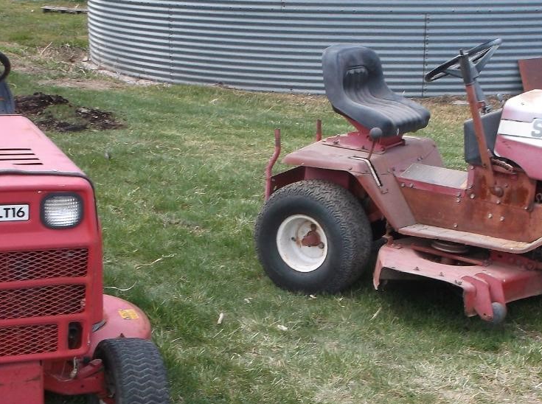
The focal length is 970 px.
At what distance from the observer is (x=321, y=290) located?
18.4 ft

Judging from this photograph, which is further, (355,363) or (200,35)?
(200,35)

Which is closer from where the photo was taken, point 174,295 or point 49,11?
point 174,295

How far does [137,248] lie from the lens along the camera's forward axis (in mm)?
6277

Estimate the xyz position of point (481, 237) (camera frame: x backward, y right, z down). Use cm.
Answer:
(-532, 115, 20)

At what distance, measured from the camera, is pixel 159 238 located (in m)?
6.49

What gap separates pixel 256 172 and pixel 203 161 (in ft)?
1.83

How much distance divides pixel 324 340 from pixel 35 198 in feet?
7.29

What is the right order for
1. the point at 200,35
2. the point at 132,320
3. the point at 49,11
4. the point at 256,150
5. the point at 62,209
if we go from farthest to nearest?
1. the point at 49,11
2. the point at 200,35
3. the point at 256,150
4. the point at 132,320
5. the point at 62,209

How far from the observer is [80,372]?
372 cm

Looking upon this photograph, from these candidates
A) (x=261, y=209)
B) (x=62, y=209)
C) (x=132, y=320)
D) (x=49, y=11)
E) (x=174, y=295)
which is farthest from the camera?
(x=49, y=11)

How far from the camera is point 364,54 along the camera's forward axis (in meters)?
6.01

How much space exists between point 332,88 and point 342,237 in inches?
35.4

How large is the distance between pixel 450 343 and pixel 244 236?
205 centimetres

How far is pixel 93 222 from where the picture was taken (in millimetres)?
3351

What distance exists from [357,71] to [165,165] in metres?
2.95

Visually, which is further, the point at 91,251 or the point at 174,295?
the point at 174,295

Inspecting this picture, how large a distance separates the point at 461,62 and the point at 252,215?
2.34 meters

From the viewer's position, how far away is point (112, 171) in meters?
8.23

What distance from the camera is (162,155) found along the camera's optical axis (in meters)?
8.93

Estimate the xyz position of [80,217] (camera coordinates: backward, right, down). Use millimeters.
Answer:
(-3302, -644, 52)

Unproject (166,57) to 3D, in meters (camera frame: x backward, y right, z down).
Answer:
(-13.55, -1.43, -1.97)

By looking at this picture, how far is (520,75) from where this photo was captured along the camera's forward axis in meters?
12.1
